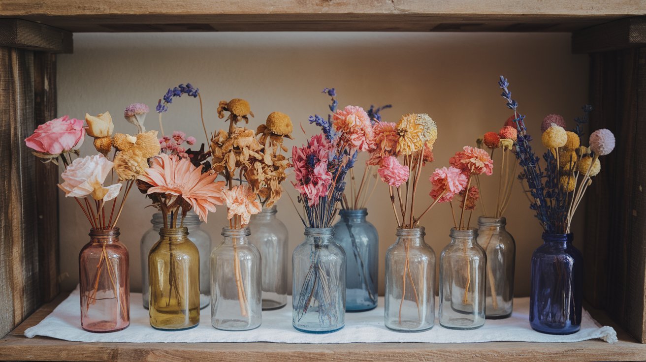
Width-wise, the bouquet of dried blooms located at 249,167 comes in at 3 inches.
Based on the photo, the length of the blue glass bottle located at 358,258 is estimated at 5 inches.
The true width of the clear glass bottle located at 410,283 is 2 inches.
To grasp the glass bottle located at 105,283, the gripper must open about 2 inches.
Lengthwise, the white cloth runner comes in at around 27 inches.
